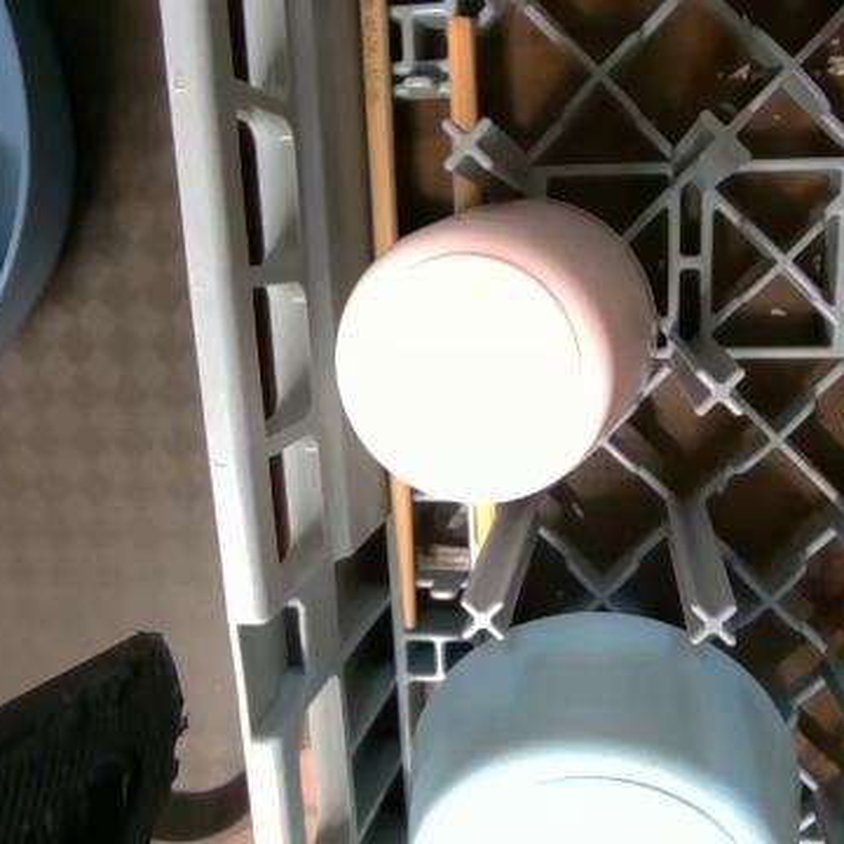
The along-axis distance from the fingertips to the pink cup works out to 2.6 in.
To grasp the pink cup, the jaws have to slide left.
